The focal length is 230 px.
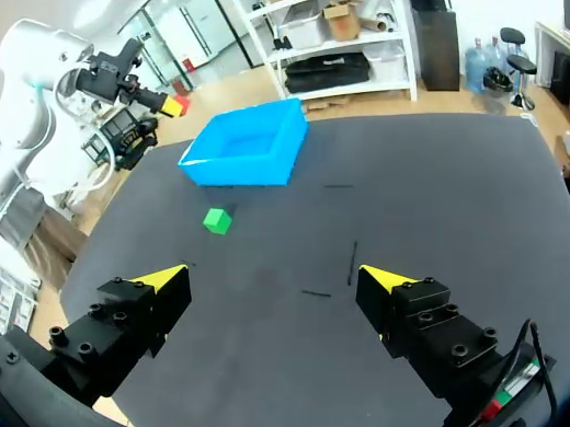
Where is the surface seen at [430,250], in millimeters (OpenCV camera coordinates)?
(172, 48, 235)

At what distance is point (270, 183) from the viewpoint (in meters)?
0.39

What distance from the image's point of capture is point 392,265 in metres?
0.25

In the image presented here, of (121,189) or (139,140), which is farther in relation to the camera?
(139,140)

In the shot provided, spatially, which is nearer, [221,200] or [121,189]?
[221,200]

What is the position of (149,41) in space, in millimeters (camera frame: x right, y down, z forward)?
(-2467, -3040, 2771)

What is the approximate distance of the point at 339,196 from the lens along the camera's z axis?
0.33 m

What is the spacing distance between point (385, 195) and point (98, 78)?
18.03 inches

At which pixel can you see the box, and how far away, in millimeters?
[237, 171], 388 millimeters

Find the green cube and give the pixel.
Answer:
[218,221]

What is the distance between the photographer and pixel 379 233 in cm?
27.6

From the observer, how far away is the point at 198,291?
32.4 cm

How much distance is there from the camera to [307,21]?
114.4 centimetres

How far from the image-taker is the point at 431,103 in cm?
136.6

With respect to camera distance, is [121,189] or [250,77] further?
[250,77]

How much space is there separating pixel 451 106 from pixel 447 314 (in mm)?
1872

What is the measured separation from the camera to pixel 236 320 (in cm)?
27.8

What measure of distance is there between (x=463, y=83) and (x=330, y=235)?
2096 millimetres

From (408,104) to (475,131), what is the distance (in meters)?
1.48
